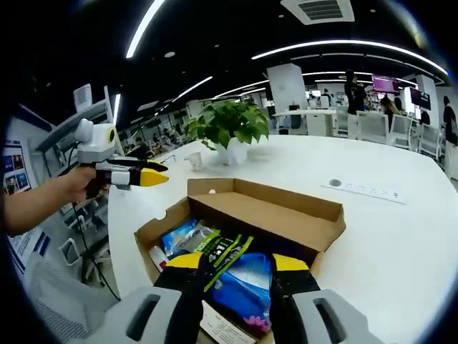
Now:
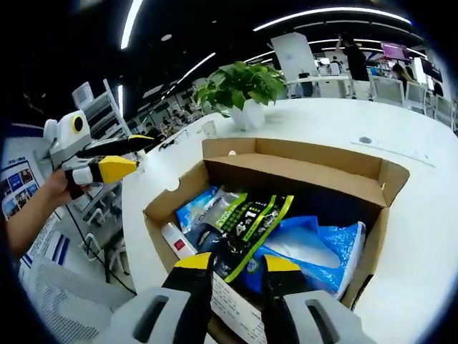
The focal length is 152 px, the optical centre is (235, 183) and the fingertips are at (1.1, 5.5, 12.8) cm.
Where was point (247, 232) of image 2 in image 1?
[216, 261]
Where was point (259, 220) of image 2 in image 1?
[226, 252]
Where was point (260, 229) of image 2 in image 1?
[226, 259]
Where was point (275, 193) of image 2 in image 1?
[241, 233]
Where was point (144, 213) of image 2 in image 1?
[135, 236]
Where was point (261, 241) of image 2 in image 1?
[225, 268]
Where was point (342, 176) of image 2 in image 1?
[301, 221]
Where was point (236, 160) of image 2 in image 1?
[214, 200]
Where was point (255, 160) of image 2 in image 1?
[231, 201]
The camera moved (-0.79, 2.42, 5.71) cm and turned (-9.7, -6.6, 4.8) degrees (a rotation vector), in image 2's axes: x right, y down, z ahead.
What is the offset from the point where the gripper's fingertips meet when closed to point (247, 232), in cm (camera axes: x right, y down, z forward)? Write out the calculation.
Match in image 1: (216, 261)
Lens distortion: small
Corrected for the turn = (216, 261) rotated by (9.7, 6.6, -4.8) degrees = (239, 231)
Shift in x = 239 − 247 = -8 px, too small to triangulate
Depth ≈ 16.2 cm
Right of the camera ≈ 1.3 cm
Down from the camera ≈ 5.4 cm
Offset = (right, down, depth) − fingertips = (1.3, 5.4, 16.2) − (1.1, 5.5, 12.8) = (0.2, -0.1, 3.4) cm
If I closed now, would that point be between the fingertips? no
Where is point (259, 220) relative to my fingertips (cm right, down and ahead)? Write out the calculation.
Match in image 1: (226, 252)
Lens distortion: small
Corrected for the turn = (226, 252) rotated by (9.7, 6.6, -4.8) degrees = (248, 223)
Shift in x = 248 − 259 = -11 px
Pixels from centre = 248 − 235 = 13 px
Depth = (focal length × move right − pixels from centre × move ahead) ÷ shift = (152 × (-0.79) − 13 × 5.71) ÷ (-11) = (-120.08 − 74.23) ÷ (-11) = -194.31 ÷ (-11) = 17.7 cm
Right of the camera = (x − centre x) × depth ÷ focal length = (259 − 235) × 17.7 ÷ 152 = 2.8 cm
Down from the camera = (y − centre y) × depth ÷ focal length = (220 − 183) × 17.7 ÷ 152 = 4.3 cm
Offset = (right, down, depth) − fingertips = (2.8, 4.3, 17.7) − (1.1, 5.5, 12.8) = (1.7, -1.2, 4.9) cm
If I closed now, would that point be between the fingertips? no
